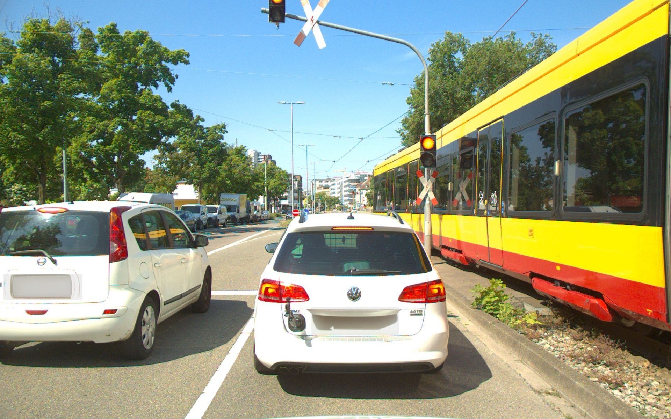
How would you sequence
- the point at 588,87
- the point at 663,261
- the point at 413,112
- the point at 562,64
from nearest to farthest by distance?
the point at 663,261 < the point at 588,87 < the point at 562,64 < the point at 413,112

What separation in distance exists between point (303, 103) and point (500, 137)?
1597 inches

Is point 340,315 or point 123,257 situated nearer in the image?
point 340,315

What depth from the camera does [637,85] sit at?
5.54 meters

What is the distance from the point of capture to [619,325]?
6810mm

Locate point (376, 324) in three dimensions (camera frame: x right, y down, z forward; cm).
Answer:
(30, 94, 467)

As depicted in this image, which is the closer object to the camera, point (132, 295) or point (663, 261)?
point (663, 261)

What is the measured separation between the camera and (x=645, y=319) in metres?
5.65

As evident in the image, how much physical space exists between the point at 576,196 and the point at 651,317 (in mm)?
2065

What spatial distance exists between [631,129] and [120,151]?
3175 centimetres

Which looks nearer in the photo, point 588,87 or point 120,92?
point 588,87

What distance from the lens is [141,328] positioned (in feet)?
17.9

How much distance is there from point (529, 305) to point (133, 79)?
31.2 metres

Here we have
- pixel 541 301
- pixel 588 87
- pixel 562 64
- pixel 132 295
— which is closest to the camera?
pixel 132 295

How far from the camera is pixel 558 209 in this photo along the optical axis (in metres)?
7.13

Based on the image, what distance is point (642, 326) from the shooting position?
6417 mm

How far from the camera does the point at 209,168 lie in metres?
55.1

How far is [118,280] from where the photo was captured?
529 centimetres

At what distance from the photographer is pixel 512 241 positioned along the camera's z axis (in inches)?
349

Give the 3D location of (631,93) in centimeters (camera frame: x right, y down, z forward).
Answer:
(292, -108, 568)

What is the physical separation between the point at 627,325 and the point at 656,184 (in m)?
2.18

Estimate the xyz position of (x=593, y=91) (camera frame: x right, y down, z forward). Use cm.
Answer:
(283, -123, 633)

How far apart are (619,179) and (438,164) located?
755 cm
